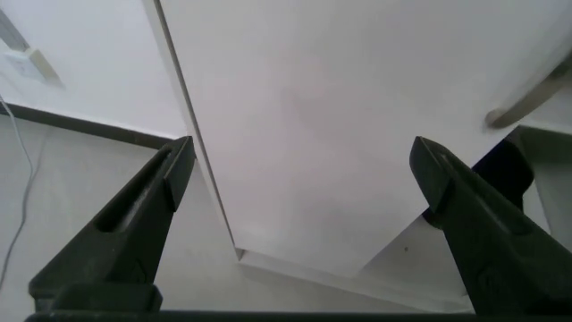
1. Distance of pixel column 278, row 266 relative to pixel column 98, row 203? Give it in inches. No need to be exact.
19 inches
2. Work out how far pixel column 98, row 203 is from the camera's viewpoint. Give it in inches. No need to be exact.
28 inches
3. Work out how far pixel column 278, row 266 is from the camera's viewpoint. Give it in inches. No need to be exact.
25 inches
